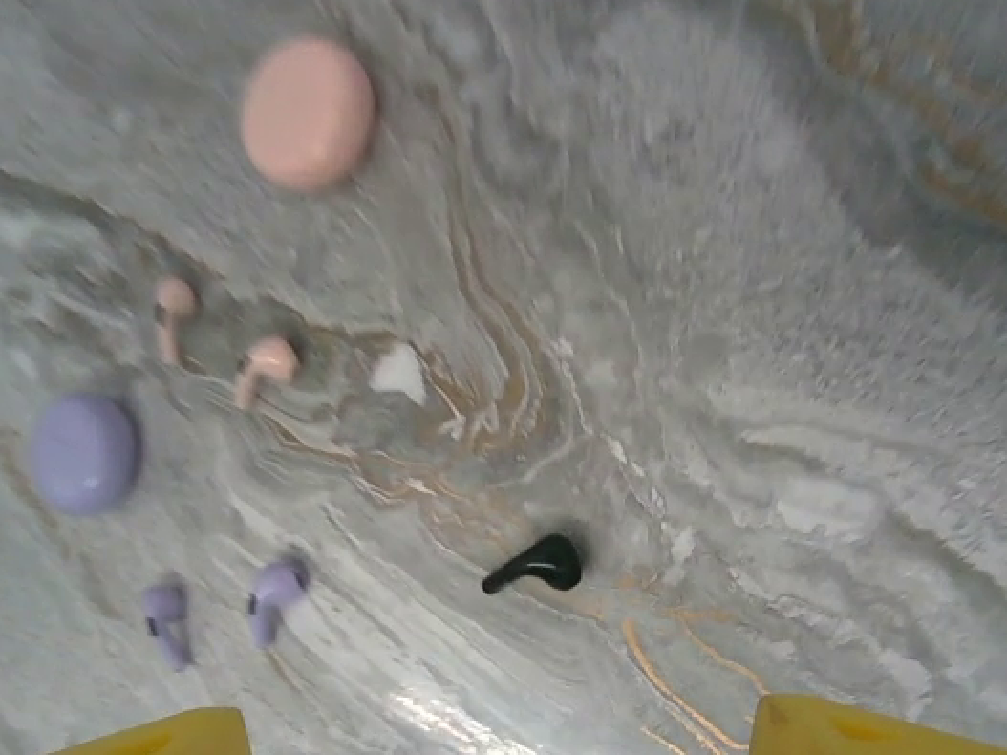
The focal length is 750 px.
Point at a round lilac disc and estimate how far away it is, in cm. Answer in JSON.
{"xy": [85, 453], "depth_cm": 28.8}
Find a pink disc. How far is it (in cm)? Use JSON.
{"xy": [308, 113], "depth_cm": 23.9}
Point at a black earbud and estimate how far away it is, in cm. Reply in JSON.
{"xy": [537, 562], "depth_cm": 20.9}
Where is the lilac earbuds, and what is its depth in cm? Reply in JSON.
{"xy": [276, 591], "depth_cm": 25.3}
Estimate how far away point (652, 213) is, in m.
0.208
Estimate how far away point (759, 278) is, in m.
0.195
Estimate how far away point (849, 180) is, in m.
0.186
